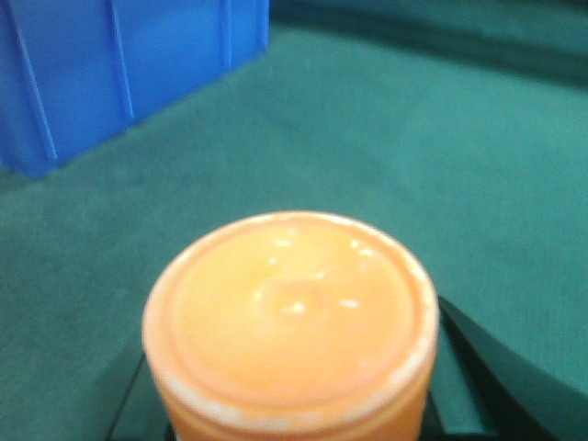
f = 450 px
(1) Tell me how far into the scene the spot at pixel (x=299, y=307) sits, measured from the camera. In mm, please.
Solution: About 77 millimeters.
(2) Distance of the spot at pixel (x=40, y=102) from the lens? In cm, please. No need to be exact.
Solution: About 39 centimeters.
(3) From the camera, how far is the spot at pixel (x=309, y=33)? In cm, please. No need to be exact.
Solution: About 82 centimeters.
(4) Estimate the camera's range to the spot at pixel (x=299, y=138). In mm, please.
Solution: About 515 millimeters.
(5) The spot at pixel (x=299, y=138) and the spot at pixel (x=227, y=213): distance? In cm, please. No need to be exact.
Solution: About 16 centimeters.
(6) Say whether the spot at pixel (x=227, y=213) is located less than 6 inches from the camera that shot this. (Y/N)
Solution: N.
